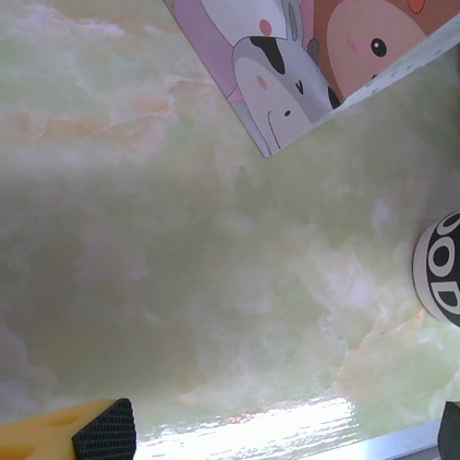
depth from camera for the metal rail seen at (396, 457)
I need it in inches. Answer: 8.5
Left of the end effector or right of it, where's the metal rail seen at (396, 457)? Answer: right
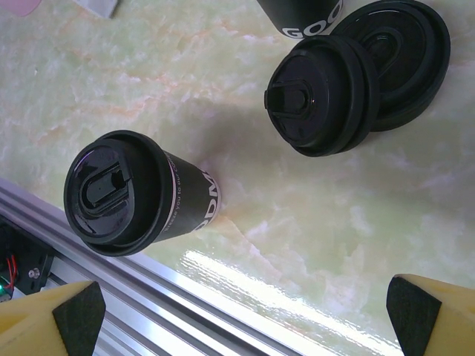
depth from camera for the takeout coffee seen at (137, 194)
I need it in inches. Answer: 7.0
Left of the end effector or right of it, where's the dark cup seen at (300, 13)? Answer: right
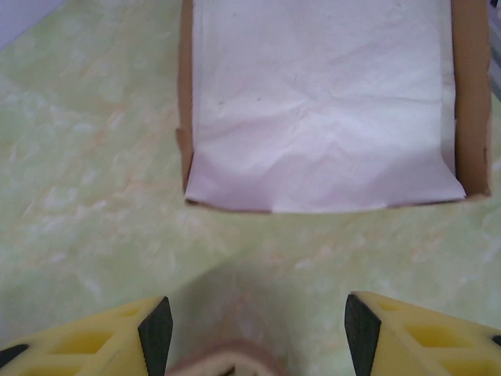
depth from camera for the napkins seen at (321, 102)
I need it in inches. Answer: 9.7
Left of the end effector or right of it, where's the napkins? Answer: right
